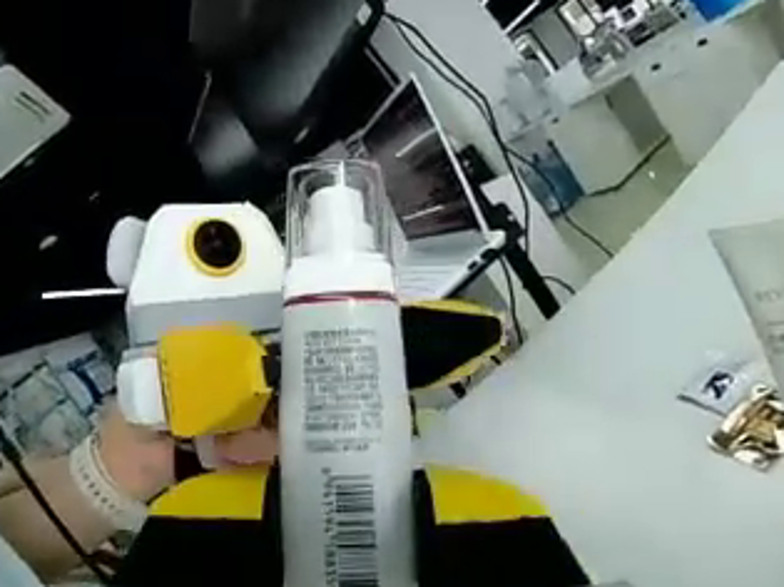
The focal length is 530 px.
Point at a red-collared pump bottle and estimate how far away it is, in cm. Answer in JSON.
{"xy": [342, 399], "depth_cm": 10.6}
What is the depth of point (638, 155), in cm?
339.3
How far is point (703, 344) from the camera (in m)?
0.376
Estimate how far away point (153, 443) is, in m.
0.229
